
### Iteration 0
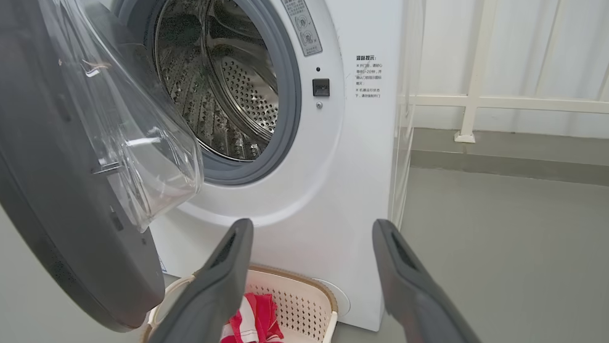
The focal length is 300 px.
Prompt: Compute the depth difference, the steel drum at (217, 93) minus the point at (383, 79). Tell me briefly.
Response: 0.540 m farther.

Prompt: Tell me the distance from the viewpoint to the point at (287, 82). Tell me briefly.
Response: Roughly 0.428 m.

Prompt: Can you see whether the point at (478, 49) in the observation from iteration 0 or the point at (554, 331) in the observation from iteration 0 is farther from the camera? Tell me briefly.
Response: The point at (478, 49) in the observation from iteration 0 is further.

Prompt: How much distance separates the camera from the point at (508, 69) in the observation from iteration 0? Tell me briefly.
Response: Maybe 1.239 m.


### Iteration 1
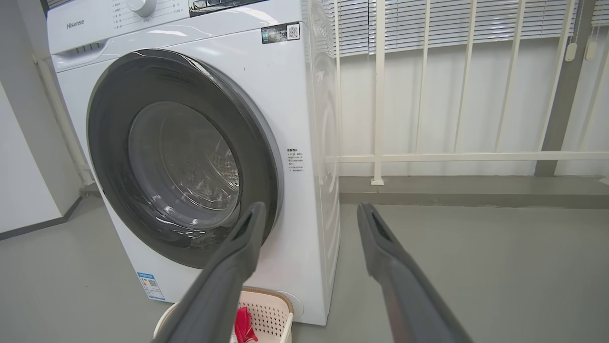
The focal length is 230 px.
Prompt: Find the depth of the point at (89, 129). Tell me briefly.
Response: Close to 0.531 m.

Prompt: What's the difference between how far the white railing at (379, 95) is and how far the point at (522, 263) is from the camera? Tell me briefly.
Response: Around 0.450 m, I think.


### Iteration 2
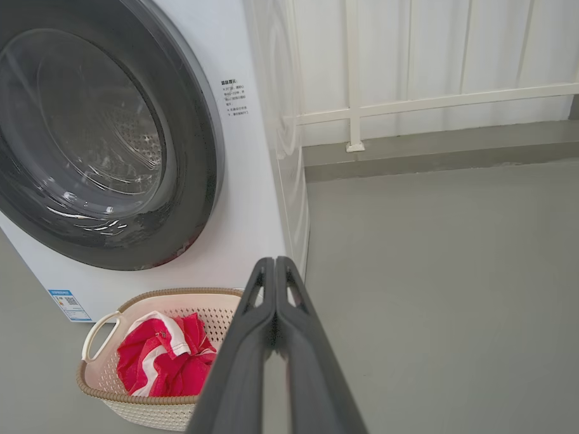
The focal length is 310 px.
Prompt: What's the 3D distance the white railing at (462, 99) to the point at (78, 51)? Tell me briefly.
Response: They're about 1.362 m apart.


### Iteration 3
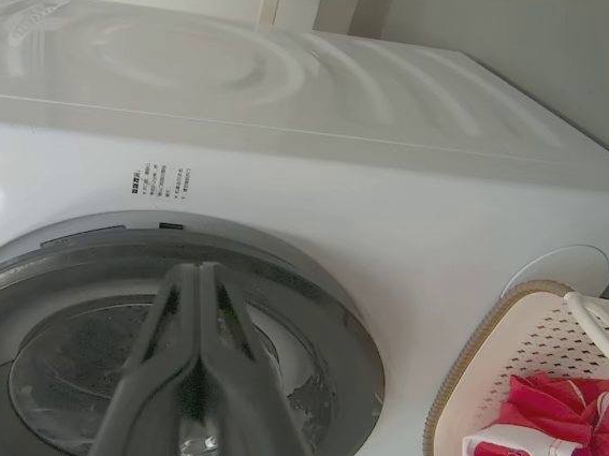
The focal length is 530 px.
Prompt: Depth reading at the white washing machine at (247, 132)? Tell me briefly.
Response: It's about 0.471 m away.

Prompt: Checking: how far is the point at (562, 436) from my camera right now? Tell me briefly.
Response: 0.543 m from the camera.

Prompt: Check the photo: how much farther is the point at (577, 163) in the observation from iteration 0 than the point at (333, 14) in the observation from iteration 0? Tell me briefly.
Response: The gap is 0.679 m.

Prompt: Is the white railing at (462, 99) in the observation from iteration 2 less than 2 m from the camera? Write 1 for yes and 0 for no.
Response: 1

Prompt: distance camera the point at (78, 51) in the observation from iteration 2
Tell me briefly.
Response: I'd say 0.445 m.

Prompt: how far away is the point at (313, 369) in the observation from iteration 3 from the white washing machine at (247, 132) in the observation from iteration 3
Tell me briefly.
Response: Straight line: 0.255 m.

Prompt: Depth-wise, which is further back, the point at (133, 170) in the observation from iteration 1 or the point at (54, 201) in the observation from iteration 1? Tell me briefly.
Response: The point at (54, 201) in the observation from iteration 1.

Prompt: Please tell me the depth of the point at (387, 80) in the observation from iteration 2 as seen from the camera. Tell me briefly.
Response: The point at (387, 80) in the observation from iteration 2 sits about 1.427 m away.

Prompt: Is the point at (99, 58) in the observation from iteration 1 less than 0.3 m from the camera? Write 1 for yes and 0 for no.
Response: 0

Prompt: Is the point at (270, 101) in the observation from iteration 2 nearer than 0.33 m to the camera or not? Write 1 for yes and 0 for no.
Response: 0

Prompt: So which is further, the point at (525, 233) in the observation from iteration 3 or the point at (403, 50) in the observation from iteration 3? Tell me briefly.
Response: The point at (403, 50) in the observation from iteration 3 is farther.

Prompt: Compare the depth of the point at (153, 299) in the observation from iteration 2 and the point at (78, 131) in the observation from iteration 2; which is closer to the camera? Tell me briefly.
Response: Pretty sure it's the point at (78, 131) in the observation from iteration 2.

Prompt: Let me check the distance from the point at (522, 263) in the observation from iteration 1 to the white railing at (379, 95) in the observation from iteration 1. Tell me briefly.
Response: 0.974 m or so.

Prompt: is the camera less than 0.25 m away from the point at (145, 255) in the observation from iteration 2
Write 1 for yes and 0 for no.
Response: 0

